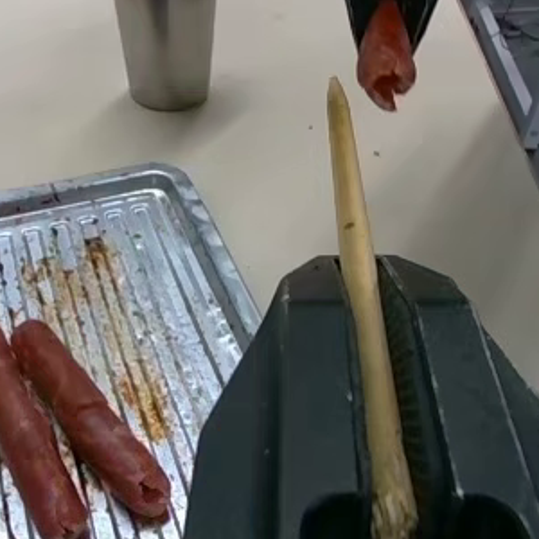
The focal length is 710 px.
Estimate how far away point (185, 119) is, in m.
0.412
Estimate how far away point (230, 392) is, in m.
0.071
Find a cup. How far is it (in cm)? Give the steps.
Pixel: (166, 17)
Endpoints: (119, 20), (212, 20)
Size in the image = 212 - 119 = 93 px
True size ≈ 5.0 cm
Distance from the camera = focal length * true size / size in the image = 710 * 5.0 / 93 = 38.2 cm
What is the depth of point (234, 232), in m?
0.333
